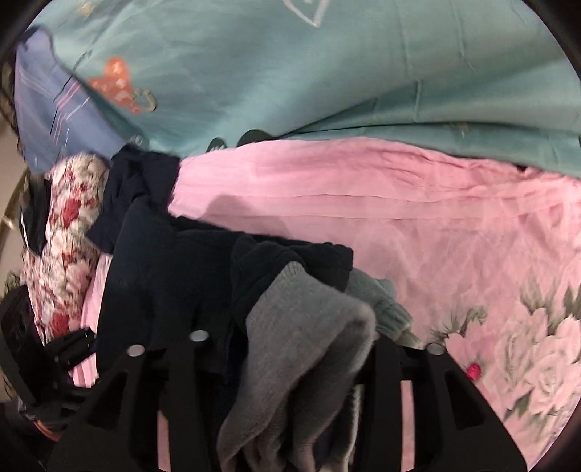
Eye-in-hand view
Query: Measured from the camera, is the spot at (174, 205) farther than the spot at (284, 68)?
Result: yes
Query: If you measured from the camera, would the spot at (288, 340) or the spot at (320, 95) be closer? Reply in plain English.
Result: The spot at (288, 340) is closest.
Query: Compared with the spot at (438, 86), is the spot at (430, 113) farther from the camera?
Result: yes
Query: Camera distance of the spot at (273, 344)? Reply in plain English.
Result: About 6.8 cm.
